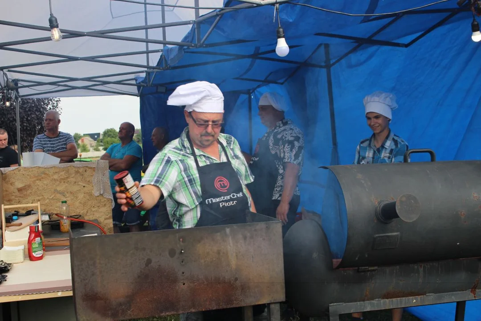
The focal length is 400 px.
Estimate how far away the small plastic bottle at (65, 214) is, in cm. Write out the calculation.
Opposite edges: (64, 200), (64, 232)
Physical span ≈ 28.0 cm
Apparent span = 232 - 200 = 32 px
Distance = focal length · physical span / apparent span = 400 · 28.0 / 32 = 350.0 cm
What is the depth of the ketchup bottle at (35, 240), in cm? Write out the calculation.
Opposite edges: (33, 224), (36, 260)
Physical span ≈ 26.0 cm
Apparent span = √((36 - 33)² + (260 - 224)²) = 36 px
Distance = focal length · physical span / apparent span = 400 · 26.0 / 36 = 288.9 cm
